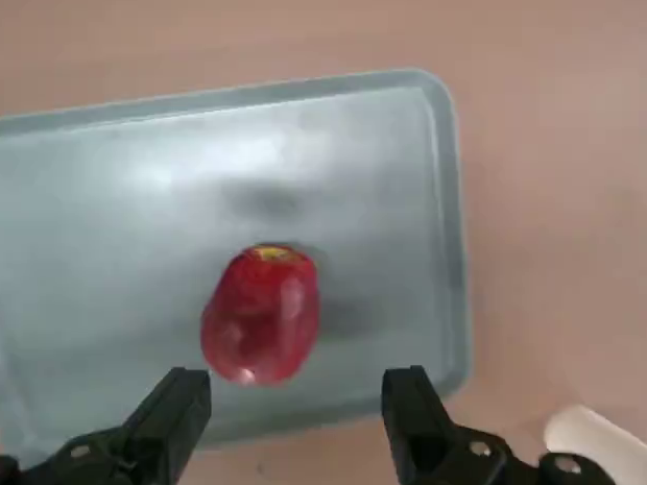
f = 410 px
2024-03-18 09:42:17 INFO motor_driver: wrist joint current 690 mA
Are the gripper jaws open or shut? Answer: Open
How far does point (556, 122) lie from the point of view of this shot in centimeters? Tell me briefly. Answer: 30.1 cm, roughly.
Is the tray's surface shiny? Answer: Yes, it is.
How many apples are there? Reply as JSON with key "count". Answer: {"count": 1}
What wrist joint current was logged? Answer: The logged wrist joint current was 690 mA.
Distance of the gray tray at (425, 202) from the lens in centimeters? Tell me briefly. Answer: About 29.8 cm.
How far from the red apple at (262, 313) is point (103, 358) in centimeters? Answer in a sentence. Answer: The distance is about 14.0 cm.
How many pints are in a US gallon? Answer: 8 pints
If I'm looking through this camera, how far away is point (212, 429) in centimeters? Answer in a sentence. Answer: It's about 31.0 cm away.
